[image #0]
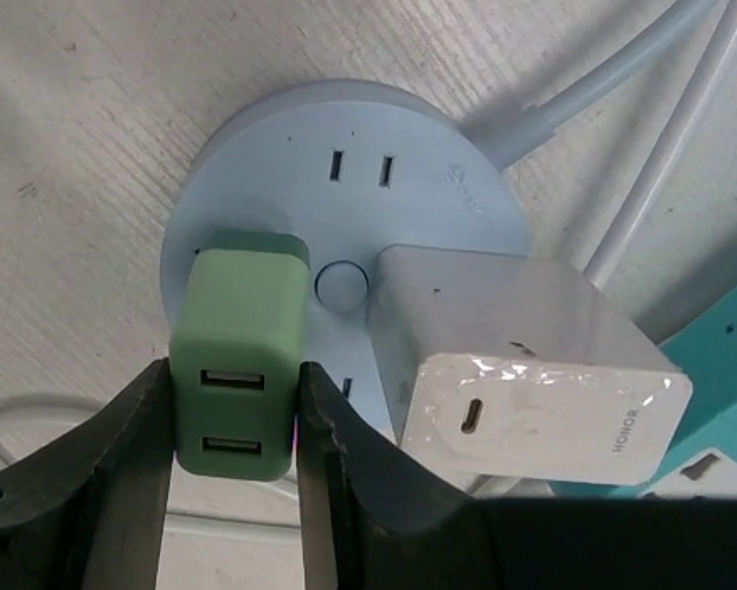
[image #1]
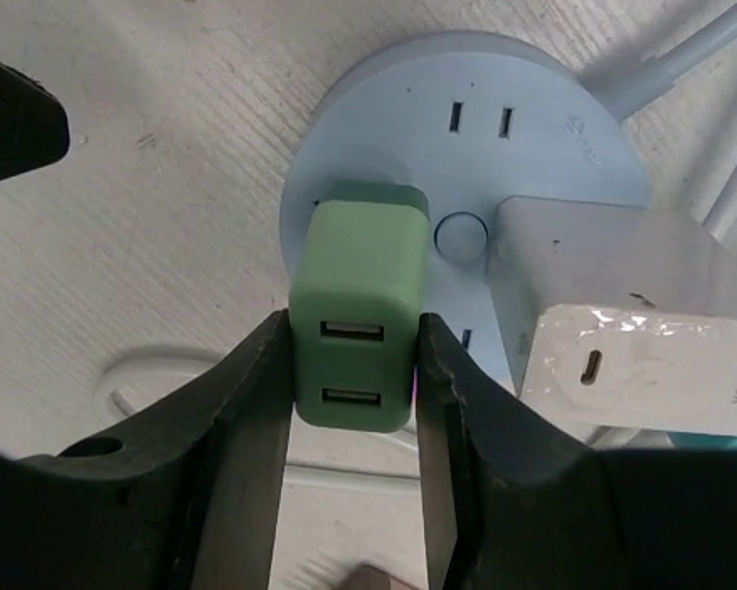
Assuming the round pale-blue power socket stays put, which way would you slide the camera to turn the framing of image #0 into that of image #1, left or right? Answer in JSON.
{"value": "left"}
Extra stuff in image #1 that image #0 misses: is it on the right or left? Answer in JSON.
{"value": "left"}
